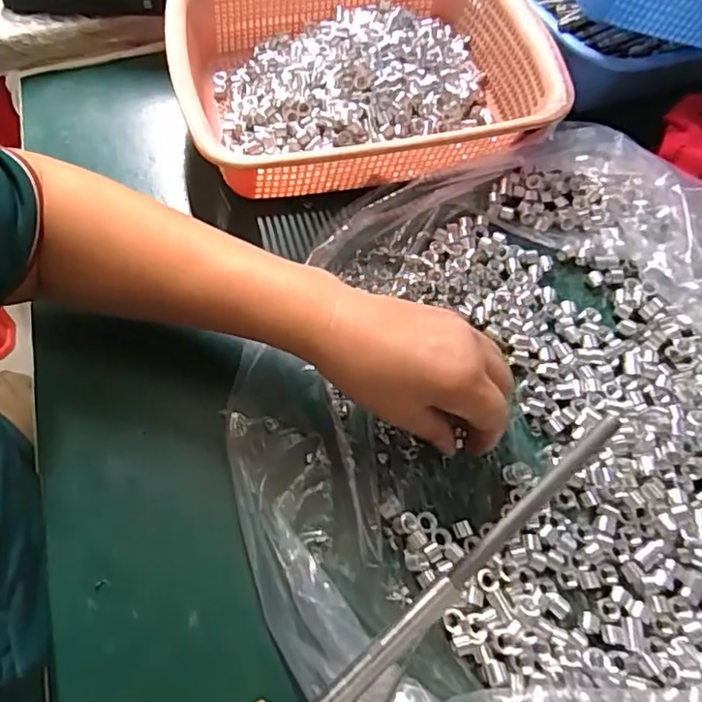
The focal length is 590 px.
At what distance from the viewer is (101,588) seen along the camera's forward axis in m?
0.34

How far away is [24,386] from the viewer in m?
0.50

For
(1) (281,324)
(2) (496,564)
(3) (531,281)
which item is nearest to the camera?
(1) (281,324)

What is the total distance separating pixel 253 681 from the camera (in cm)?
33.8

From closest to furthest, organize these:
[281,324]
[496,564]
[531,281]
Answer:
[281,324]
[496,564]
[531,281]

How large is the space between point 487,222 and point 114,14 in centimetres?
37.0

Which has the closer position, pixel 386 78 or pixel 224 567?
pixel 224 567

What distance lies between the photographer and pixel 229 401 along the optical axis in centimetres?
39.3

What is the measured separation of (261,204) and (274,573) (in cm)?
27.4

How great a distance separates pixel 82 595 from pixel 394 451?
20.8 cm

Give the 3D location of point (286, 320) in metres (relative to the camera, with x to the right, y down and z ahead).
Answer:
(-0.039, -0.018, 0.332)

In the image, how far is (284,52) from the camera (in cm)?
51.0

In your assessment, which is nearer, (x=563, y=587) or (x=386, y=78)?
(x=563, y=587)

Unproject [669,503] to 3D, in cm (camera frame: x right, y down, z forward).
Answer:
(18.6, 8.9, 40.1)

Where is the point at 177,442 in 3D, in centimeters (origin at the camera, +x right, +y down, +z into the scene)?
(-11.5, 5.8, 38.1)

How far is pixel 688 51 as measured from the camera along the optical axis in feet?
1.60

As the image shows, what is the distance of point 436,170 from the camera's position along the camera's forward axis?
0.47 m

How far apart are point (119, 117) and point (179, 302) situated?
250 mm

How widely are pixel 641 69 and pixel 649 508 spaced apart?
1.080 ft

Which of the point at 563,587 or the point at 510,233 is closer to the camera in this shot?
the point at 563,587

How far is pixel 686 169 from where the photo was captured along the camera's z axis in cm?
45.5

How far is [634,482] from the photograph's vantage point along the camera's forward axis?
1.332 ft

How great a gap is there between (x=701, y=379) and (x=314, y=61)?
36.9 cm
